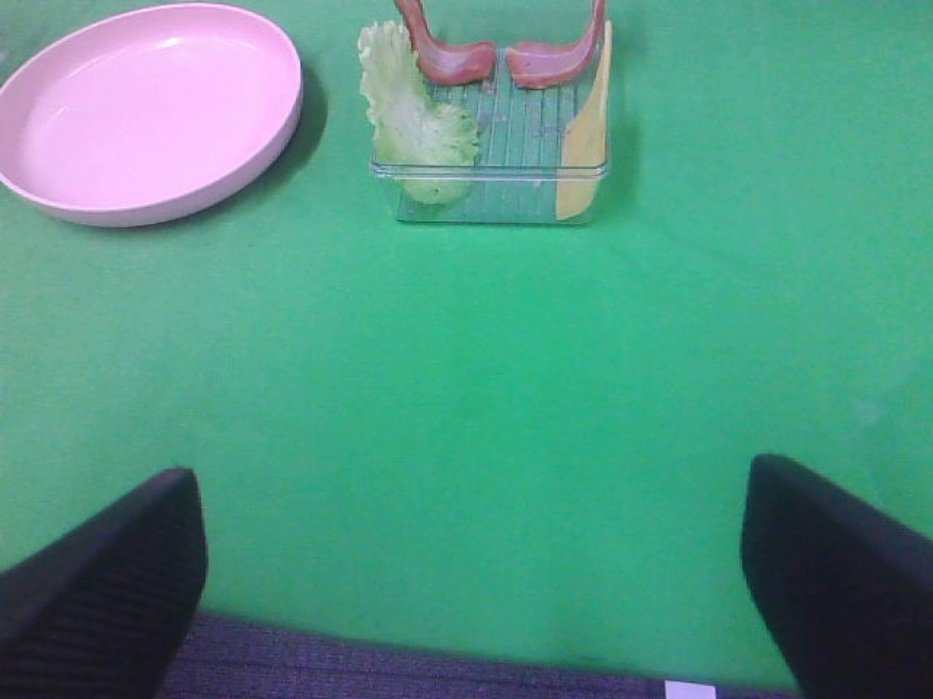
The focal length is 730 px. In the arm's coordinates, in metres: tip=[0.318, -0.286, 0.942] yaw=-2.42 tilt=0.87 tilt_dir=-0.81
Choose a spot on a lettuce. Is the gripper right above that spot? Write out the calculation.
Lettuce: pixel (411, 118)
Spot straight below the gripper: (474, 640)
Gap right in the picture: about -0.036 m
Gap up in the picture: about 0.298 m
Picture right, in the arm's axes = (cos(yaw), sin(yaw)) = (cos(-2.42), sin(-2.42)) = (-0.751, -0.661)
Picture up, in the arm's axes = (-sin(yaw), cos(yaw)) = (0.661, -0.751)
Move = gap right * picture right + gap up * picture up = -0.036 * (-0.751, -0.661) + 0.298 * (0.661, -0.751) = (0.224, -0.200) m
Target = tip + move = (0.318, -0.286) + (0.224, -0.200) = (0.542, -0.486) m
Length of the move = sqrt(0.224^2 + (-0.200)^2) = 0.300 m
Lined up (within 0.02 m)? 0.300 >= 0.02, so no
